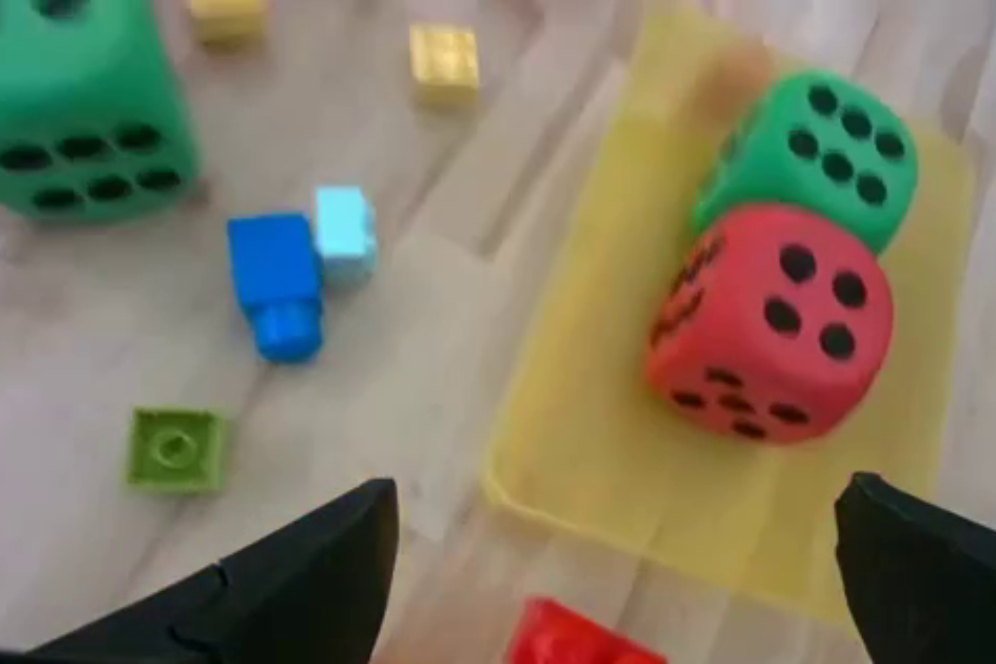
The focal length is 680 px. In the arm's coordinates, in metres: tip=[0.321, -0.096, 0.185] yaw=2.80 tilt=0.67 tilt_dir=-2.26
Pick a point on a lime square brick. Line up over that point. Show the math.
Lime square brick: pixel (177, 440)
Going straight down, the gripper lands at: (457, 550)
Gap right in the image ≈ -0.113 m
Gap up in the image ≈ 0.040 m
Image right, in the arm's axes = (cos(yaw), sin(yaw)) = (cos(2.80), sin(2.80)) = (-0.942, 0.335)
Image up, in the arm's axes = (-sin(yaw), cos(yaw)) = (-0.335, -0.942)
Move = gap right × image right + gap up × image up = -0.113 × (-0.942, 0.335) + 0.040 × (-0.335, -0.942) = (0.093, -0.076) m
Target = tip + move = (0.321, -0.096) + (0.093, -0.076) = (0.414, -0.172) m
Length of the move = √(0.093² + (-0.076)²) = 0.120 m
Already lined up (within 0.02 m)? 0.120 ≥ 0.02, so no
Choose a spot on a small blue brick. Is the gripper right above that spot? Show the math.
Small blue brick: pixel (276, 272)
Going straight down, the gripper lands at: (457, 550)
Gap right in the image ≈ -0.082 m
Gap up in the image ≈ 0.109 m
Image right, in the arm's axes = (cos(yaw), sin(yaw)) = (cos(2.80), sin(2.80)) = (-0.942, 0.335)
Image up, in the arm's axes = (-sin(yaw), cos(yaw)) = (-0.335, -0.942)
Move = gap right × image right + gap up × image up = -0.082 × (-0.942, 0.335) + 0.109 × (-0.335, -0.942) = (0.041, -0.130) m
Target = tip + move = (0.321, -0.096) + (0.041, -0.130) = (0.362, -0.226) m
Length of the move = √(0.041² + (-0.130)²) = 0.136 m
Lined up (within 0.02 m)? 0.136 ≥ 0.02, so no
